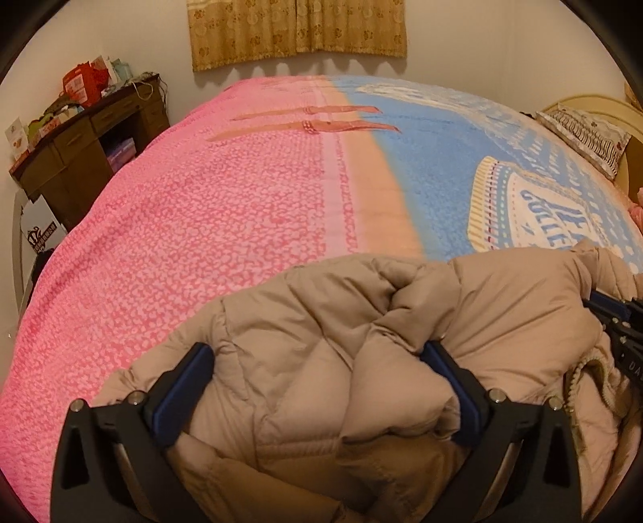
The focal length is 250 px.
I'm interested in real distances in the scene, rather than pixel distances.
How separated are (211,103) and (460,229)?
0.577 metres

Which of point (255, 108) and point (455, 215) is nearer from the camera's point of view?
point (455, 215)

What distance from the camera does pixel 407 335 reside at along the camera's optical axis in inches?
3.81

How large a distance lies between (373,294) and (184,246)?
0.433 feet

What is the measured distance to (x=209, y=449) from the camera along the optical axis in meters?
0.070

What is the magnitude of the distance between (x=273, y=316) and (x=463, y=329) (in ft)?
0.305

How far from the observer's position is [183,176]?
0.210 meters

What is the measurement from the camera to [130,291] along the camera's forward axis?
0.136 m

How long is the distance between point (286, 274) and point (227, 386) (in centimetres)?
6.0

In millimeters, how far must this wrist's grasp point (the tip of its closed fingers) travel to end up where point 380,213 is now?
104

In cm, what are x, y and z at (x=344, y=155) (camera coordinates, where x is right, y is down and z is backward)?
(3.0, -12.0, -22.8)

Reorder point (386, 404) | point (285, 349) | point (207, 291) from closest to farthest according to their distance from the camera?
1. point (386, 404)
2. point (285, 349)
3. point (207, 291)

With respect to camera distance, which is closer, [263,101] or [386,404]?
[386,404]

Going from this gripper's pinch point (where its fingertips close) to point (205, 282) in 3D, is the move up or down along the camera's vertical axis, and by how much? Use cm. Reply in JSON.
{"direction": "up", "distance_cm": 3.0}

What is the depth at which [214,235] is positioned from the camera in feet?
0.536

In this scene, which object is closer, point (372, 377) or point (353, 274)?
point (372, 377)

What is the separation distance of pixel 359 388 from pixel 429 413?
27 mm

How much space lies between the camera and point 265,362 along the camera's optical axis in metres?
0.096

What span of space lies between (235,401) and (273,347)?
0.029 m

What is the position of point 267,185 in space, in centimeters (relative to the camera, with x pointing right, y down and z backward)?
(-4.0, -7.5, -19.7)

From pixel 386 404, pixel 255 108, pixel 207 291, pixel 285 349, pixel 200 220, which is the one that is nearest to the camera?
pixel 386 404

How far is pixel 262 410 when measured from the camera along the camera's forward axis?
0.287ft

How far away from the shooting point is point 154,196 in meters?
0.183

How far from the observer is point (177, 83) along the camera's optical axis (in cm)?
119.2

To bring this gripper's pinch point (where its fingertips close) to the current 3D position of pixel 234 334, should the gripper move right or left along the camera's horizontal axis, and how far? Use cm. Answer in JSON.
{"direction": "left", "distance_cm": 3.6}

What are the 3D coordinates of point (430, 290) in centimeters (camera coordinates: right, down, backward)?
(5.1, 0.7, -10.1)

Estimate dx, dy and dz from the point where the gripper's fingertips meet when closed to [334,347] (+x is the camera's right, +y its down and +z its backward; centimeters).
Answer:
(0.9, -0.3, 2.8)
